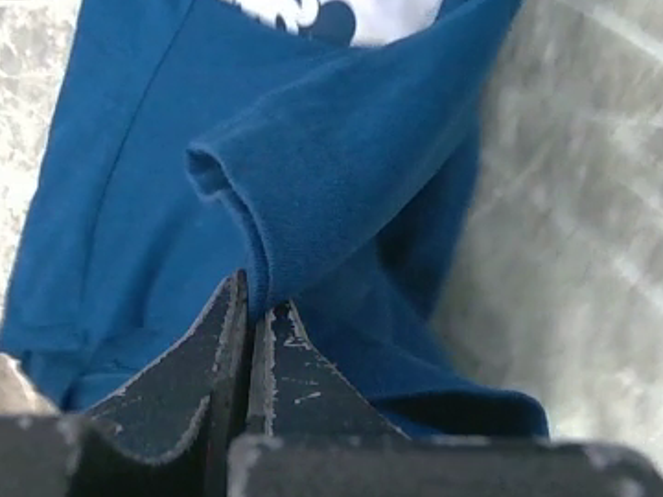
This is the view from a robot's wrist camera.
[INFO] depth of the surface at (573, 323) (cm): 33
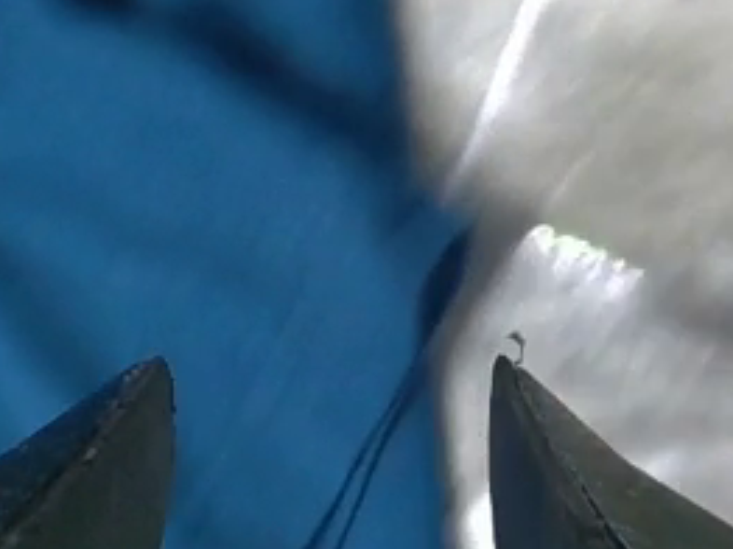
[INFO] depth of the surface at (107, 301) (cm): 22
